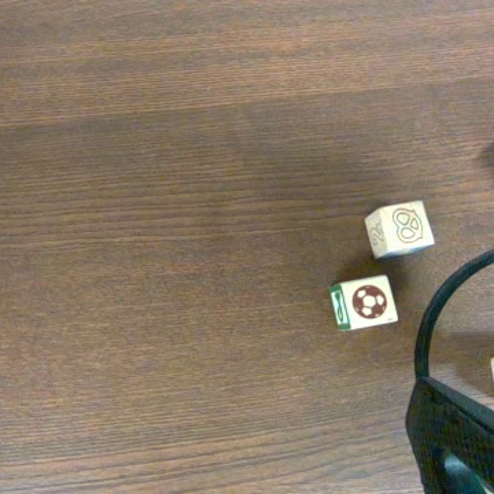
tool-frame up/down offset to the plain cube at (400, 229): Down: 45 millimetres.
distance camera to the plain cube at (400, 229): 290 millimetres.
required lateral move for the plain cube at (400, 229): Right.
